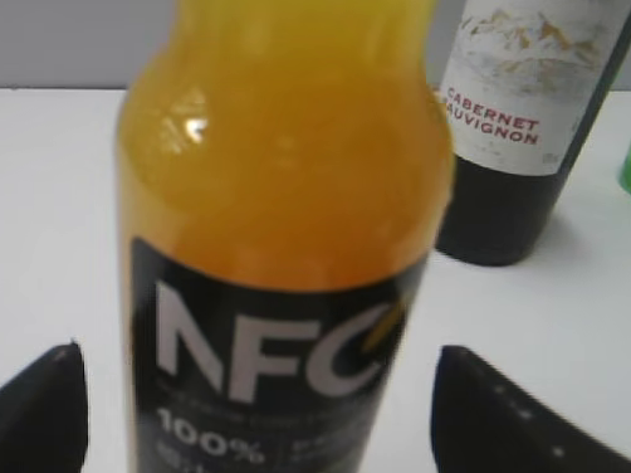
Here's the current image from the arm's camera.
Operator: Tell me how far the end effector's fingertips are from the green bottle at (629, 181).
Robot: 295 mm.
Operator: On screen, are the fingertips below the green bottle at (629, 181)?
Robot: Yes.
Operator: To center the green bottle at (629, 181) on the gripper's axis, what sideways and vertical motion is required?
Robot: Right 198 mm / down 21 mm.
